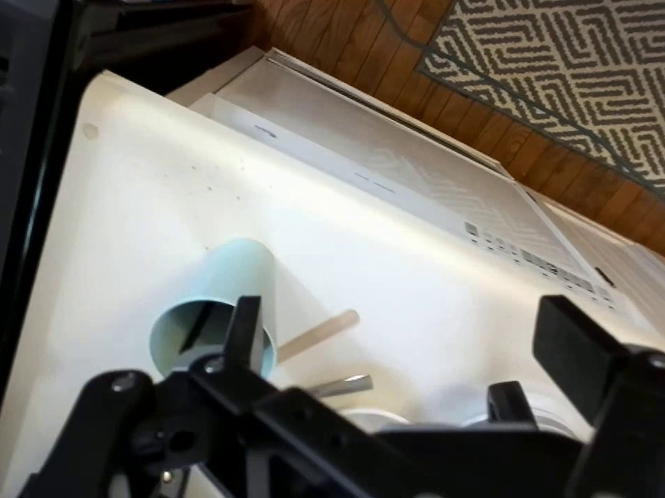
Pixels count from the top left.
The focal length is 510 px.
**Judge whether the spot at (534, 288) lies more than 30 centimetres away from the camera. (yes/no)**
Yes

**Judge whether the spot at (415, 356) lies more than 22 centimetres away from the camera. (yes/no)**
Yes

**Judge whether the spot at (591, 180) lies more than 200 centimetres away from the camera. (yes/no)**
No

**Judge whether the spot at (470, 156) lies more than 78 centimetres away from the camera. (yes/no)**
Yes

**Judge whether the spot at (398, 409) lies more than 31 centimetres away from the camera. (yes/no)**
Yes

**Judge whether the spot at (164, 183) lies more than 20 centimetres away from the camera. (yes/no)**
Yes

